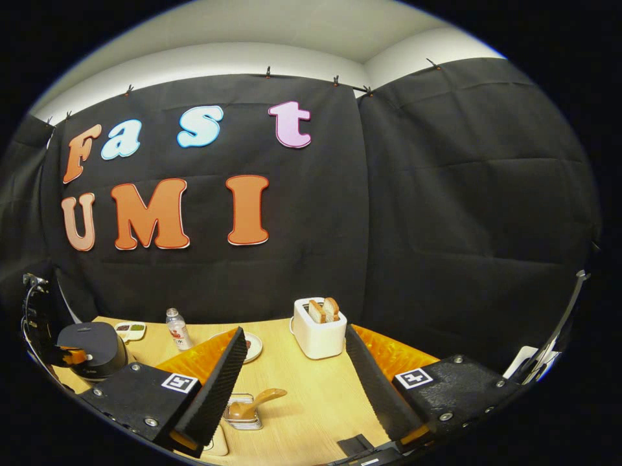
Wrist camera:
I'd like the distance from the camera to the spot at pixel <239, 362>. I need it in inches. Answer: That's 4.4 inches.
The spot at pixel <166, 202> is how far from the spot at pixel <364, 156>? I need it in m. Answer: Straight line: 0.924 meters.
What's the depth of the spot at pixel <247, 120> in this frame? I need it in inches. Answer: Estimated at 28.9 inches.
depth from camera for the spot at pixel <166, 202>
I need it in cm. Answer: Around 66.0 centimeters.
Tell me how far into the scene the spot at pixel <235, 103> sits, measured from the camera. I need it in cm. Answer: It's 70.2 centimeters away.
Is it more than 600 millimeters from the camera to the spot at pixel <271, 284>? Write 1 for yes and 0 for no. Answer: 1
